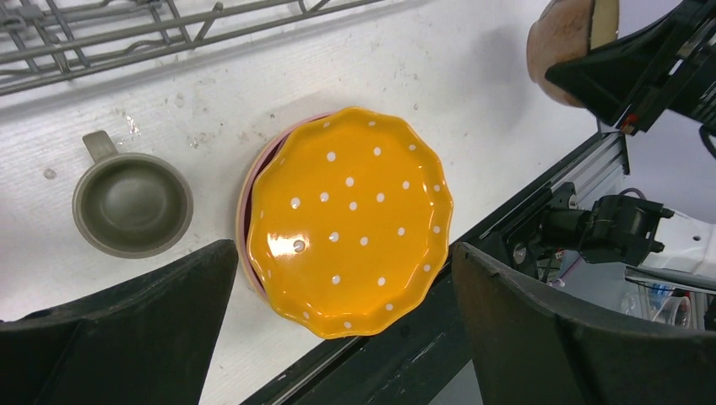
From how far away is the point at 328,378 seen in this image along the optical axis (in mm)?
380

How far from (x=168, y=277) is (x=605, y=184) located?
795 mm

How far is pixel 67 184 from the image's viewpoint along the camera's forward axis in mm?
250

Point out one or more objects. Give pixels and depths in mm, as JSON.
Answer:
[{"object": "grey-green cup", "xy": [132, 202], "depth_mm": 265}]

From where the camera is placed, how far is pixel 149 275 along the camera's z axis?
0.333ft

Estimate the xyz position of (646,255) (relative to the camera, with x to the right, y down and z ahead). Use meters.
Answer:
(0.346, 0.058, 0.431)

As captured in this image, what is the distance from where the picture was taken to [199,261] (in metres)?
0.12

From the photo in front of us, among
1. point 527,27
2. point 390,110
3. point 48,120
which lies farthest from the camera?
point 527,27

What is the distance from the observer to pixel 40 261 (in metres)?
0.24

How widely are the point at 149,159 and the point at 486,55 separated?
16.84 inches

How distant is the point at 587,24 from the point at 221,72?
31.7 cm

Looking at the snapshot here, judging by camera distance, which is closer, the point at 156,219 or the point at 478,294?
the point at 478,294

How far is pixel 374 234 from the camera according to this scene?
334mm

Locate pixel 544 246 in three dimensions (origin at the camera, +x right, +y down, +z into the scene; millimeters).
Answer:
(292, 62, 564)

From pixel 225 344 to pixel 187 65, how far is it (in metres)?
0.23

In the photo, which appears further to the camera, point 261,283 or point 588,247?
point 588,247

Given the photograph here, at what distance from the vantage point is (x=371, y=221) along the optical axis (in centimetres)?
33.1

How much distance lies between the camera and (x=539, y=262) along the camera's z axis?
1.880 ft
